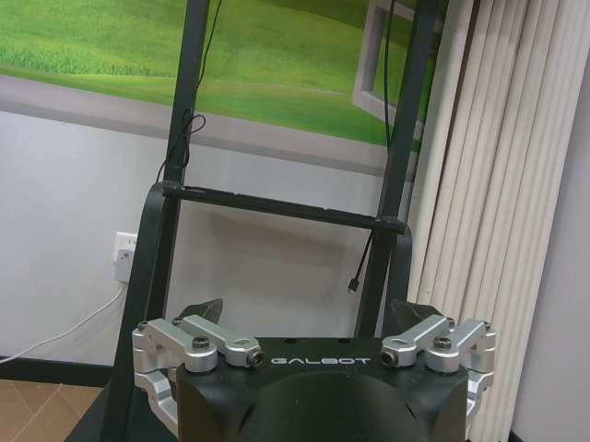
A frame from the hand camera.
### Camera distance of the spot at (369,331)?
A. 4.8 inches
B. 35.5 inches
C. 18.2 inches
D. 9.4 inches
B.

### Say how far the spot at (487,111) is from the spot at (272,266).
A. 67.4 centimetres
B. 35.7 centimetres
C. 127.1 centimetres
A.

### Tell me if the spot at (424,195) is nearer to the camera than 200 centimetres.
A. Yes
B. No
A.

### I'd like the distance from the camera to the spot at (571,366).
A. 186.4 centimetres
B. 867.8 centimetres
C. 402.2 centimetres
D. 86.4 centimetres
D.

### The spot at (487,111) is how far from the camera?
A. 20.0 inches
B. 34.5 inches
B.

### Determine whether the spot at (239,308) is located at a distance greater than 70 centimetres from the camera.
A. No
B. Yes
B.

